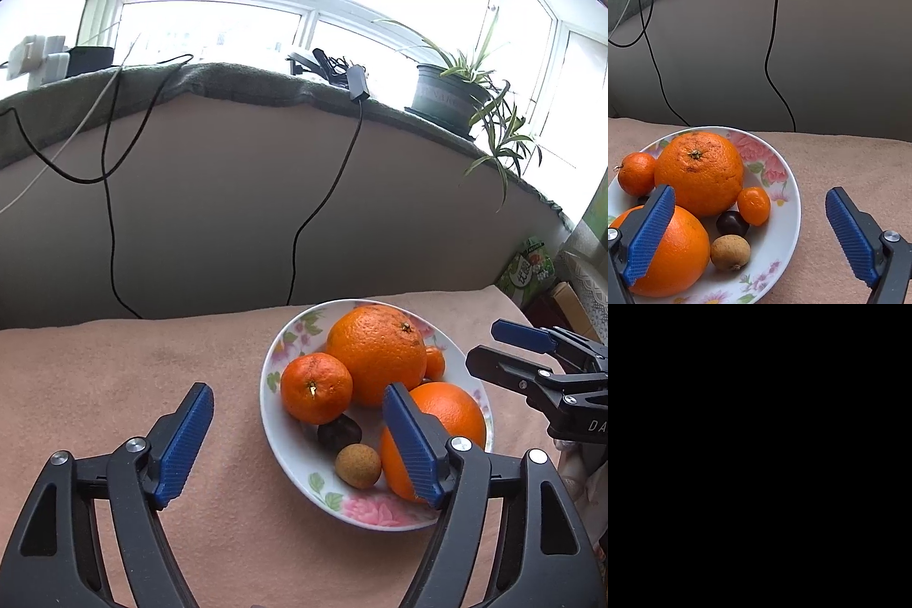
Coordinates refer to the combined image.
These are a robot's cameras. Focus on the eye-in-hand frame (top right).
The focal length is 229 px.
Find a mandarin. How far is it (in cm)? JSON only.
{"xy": [635, 173], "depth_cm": 17.2}
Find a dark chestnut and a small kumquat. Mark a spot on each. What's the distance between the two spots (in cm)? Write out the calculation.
Dark chestnut: at (732, 223), depth ≈ 15.6 cm
Small kumquat: at (753, 205), depth ≈ 15.4 cm
Gap across the image ≈ 2.2 cm
Depth gap = 15.6 - 15.4 = 0.2 cm
Total distance = sqrt(gap across the image^2 + depth gap^2) = sqrt(2.2^2 + 0.2^2) = 2.2 cm
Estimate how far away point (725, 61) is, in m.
0.36
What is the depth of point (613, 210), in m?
0.18
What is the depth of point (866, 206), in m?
0.17
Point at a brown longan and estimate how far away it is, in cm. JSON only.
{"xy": [730, 251], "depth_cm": 13.2}
